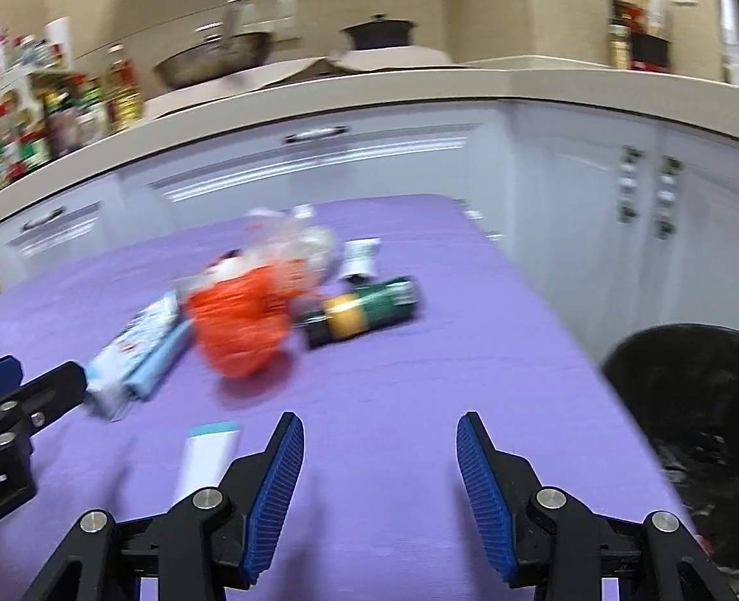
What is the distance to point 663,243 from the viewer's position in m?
0.451

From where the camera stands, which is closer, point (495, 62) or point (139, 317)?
point (139, 317)

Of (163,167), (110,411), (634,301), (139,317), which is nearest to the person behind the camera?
(110,411)

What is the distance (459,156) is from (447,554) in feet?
2.544

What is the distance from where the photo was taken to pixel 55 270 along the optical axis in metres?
0.486

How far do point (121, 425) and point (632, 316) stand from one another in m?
0.674

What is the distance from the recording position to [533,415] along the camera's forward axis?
15.9cm

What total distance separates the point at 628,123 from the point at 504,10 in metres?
0.582

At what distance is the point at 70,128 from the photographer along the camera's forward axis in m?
0.628

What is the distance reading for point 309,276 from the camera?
25.4cm

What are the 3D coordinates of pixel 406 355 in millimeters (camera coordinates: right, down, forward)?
(20, 29, 209)

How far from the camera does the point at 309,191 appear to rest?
73.7cm

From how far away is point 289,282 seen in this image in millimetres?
235

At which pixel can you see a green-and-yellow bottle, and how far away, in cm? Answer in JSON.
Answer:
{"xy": [364, 311], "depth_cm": 22.0}

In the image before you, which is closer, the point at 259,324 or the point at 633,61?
the point at 259,324

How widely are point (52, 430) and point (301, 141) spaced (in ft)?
2.028

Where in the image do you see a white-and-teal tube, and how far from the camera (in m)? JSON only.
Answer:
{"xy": [209, 457], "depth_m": 0.157}

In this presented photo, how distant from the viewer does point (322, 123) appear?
68.0cm

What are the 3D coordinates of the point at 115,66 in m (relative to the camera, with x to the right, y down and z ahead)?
(-0.661, -0.619, 0.751)
